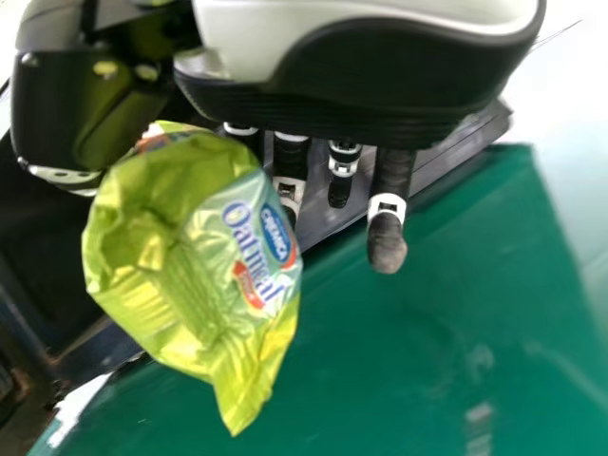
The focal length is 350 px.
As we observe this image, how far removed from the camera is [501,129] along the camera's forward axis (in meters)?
0.195
